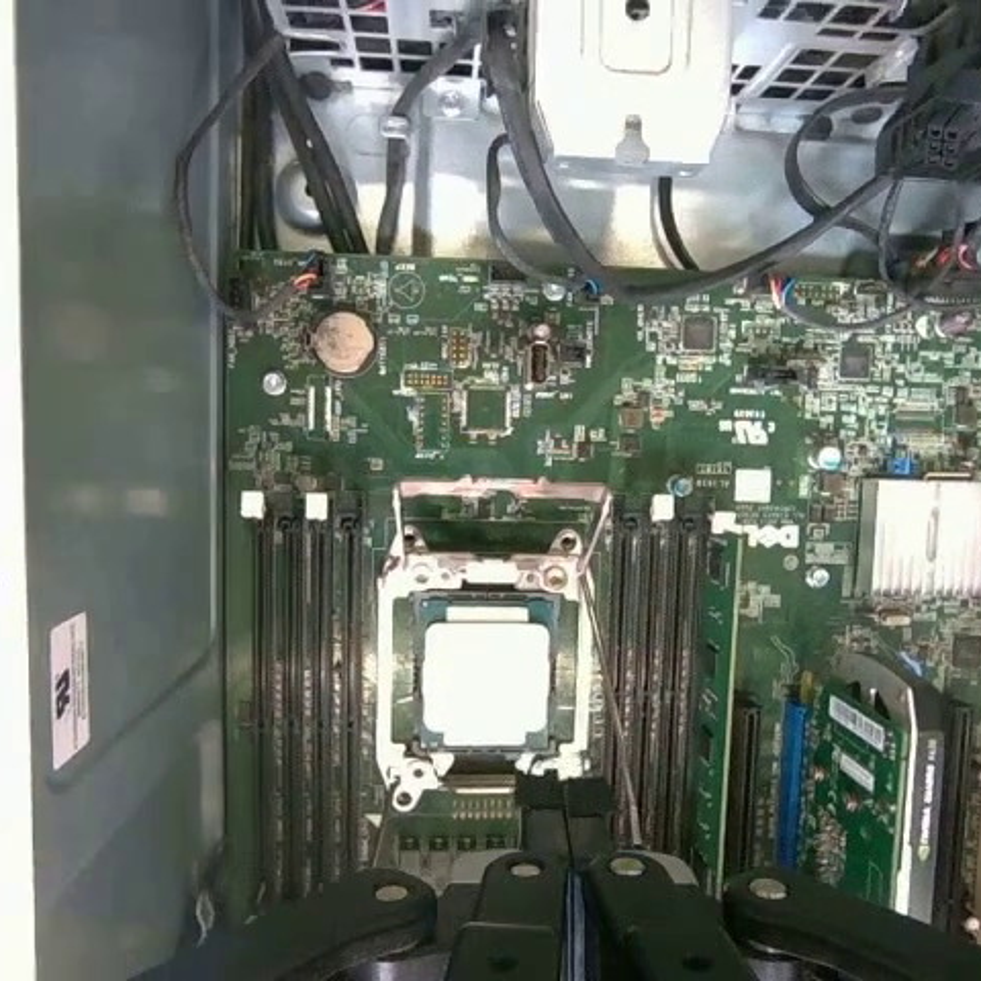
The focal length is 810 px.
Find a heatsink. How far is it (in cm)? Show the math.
Position in the image: (924, 530)
Opposite edges: (923, 598), (926, 482)
Apparent size = √((926 - 923)² + (598 - 482)²) = 116 px
Actual size ≈ 4.2 cm
Distance = focal length × actual size / apparent size = 810 × 4.2 / 116 = 29.3 cm
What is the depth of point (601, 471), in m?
0.289
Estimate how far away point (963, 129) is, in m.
0.196
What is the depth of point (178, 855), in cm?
25.2
